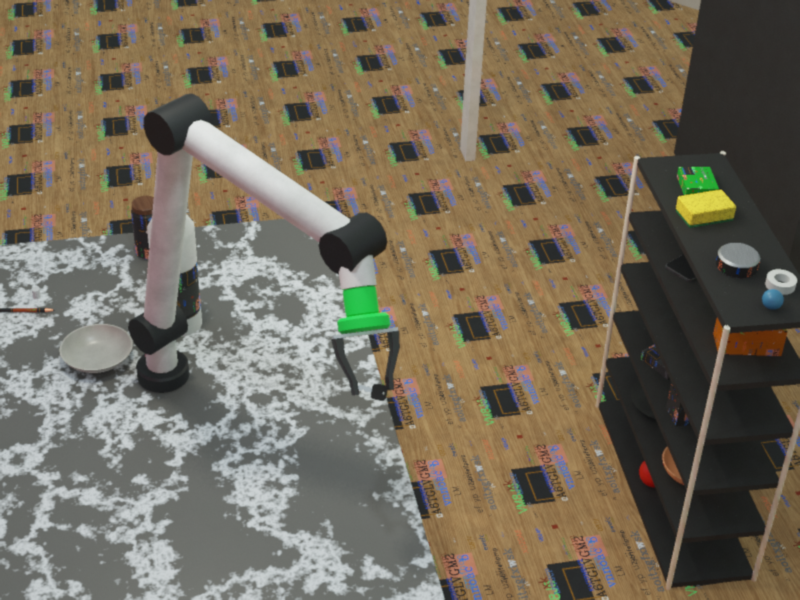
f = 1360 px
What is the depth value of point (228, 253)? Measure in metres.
2.90
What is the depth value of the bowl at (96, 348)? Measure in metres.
2.64
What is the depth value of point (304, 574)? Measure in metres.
2.21
